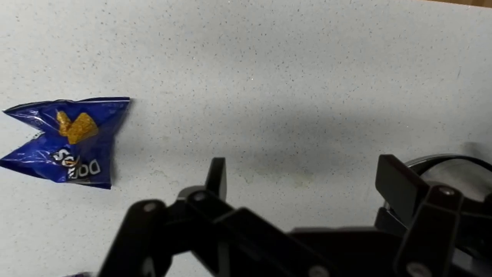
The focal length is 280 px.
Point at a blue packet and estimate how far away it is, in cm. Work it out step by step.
Location: (88, 142)
Opposite edges: (57, 182), (68, 99)
Apparent size = √((68 - 57)² + (182 - 99)²) = 84 px
Actual size ≈ 10.9 cm
Depth = focal length · actual size / apparent size = 280 · 10.9 / 84 = 36.3 cm
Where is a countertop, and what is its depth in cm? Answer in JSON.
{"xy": [269, 76], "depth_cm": 42.1}
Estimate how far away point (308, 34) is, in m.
0.407
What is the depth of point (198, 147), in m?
0.447
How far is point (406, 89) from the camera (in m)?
0.455
